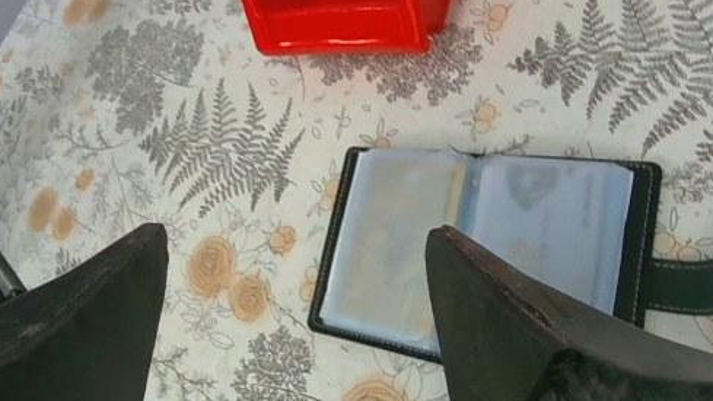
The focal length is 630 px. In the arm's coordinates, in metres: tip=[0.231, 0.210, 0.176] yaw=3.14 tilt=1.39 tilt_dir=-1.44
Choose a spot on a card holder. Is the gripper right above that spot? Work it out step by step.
Card holder: at (398, 203)
Going straight down, the gripper lands at: (526, 350)
Error right in the image ~ -0.049 m
Error up in the image ~ 0.077 m
Image right, in the arm's axes = (cos(yaw), sin(yaw)) = (cos(3.14), sin(3.14)) = (-1.000, 0.002)
Image up, in the arm's axes = (-sin(yaw), cos(yaw)) = (-0.002, -1.000)
Move = error right * image right + error up * image up = -0.049 * (-1.000, 0.002) + 0.077 * (-0.002, -1.000) = (0.049, -0.077) m
Goal = tip + move = (0.231, 0.210) + (0.049, -0.077) = (0.280, 0.133) m
Distance to move = sqrt(0.049**2 + (-0.077)**2) = 0.091 m
Lined up (within 0.02 m)? 0.091 >= 0.02, so no
